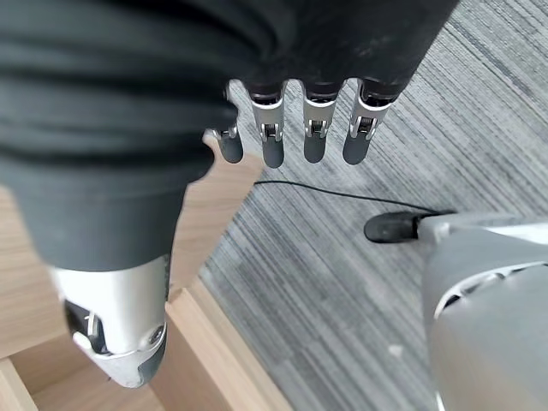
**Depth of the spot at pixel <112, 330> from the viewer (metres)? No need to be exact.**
0.08 metres.

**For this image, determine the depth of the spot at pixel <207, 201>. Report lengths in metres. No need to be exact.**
The depth is 0.54 metres.

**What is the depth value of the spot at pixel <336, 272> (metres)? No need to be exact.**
Roughly 0.65 metres.

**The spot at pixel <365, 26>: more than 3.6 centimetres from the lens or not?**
yes

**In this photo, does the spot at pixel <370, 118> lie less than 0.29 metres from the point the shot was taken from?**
yes

